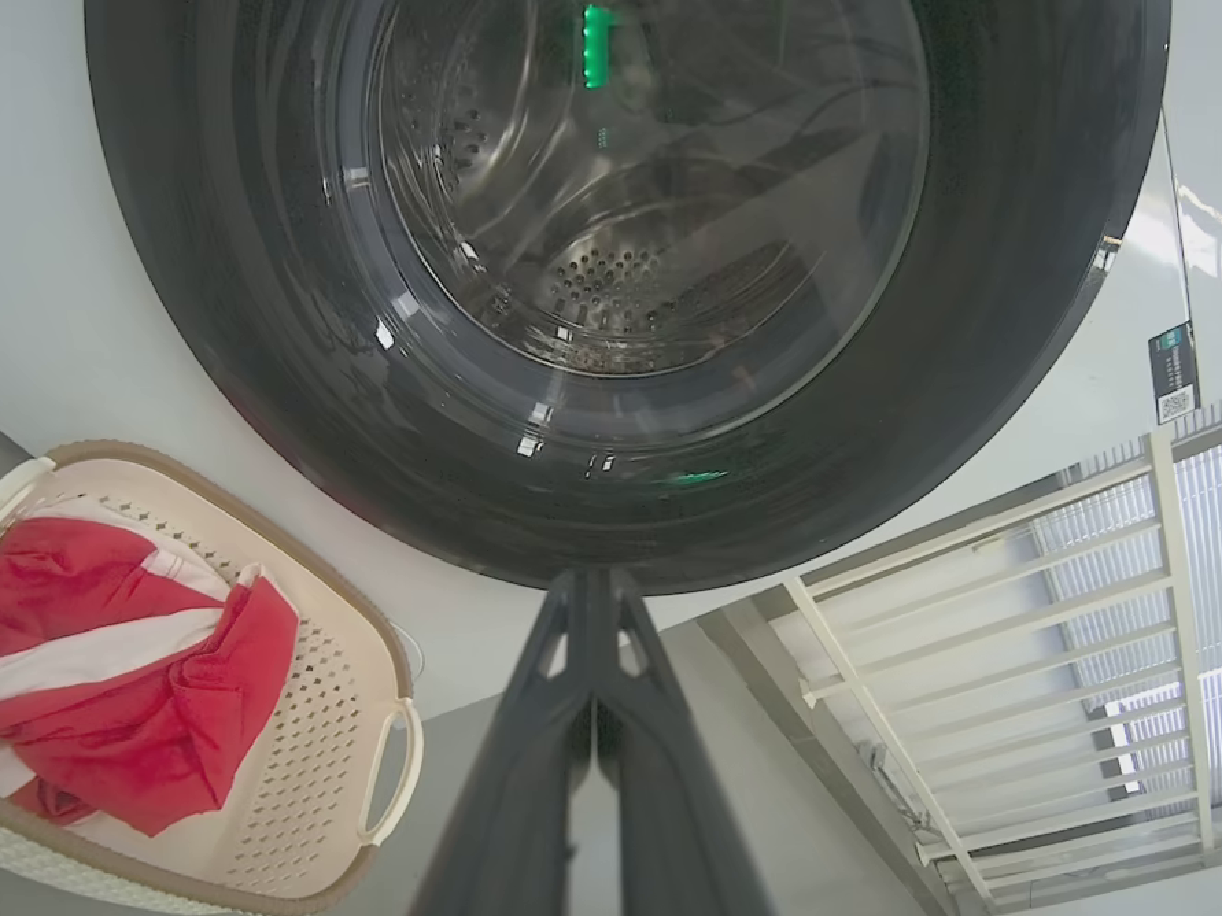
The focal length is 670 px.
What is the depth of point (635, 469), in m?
0.428
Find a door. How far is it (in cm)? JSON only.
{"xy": [262, 342], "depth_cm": 37.9}
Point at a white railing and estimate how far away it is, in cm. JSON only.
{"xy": [1033, 657], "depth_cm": 161.6}
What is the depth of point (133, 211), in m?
0.340
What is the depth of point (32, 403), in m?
0.442
